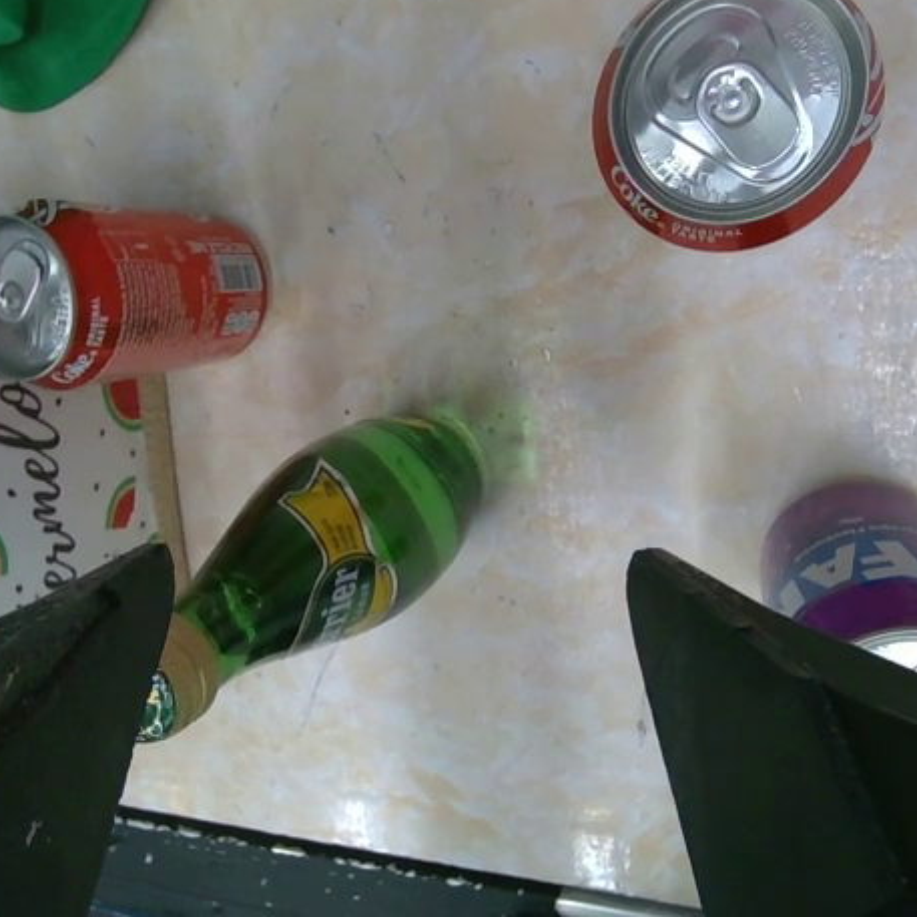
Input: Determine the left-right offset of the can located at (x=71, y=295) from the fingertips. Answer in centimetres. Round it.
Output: 11 centimetres to the left.
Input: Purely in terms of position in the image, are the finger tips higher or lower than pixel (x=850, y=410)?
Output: Lower.
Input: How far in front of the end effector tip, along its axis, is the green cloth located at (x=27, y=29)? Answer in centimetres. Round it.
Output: Around 28 centimetres.
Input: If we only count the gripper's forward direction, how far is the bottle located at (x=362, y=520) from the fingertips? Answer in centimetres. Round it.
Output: Around 6 centimetres.
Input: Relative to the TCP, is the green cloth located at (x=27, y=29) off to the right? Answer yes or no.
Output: No.
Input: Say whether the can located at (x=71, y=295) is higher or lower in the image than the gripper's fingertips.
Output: Higher.
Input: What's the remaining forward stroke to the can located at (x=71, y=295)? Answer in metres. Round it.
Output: Around 0.12 metres.
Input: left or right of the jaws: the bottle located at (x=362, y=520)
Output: Left.
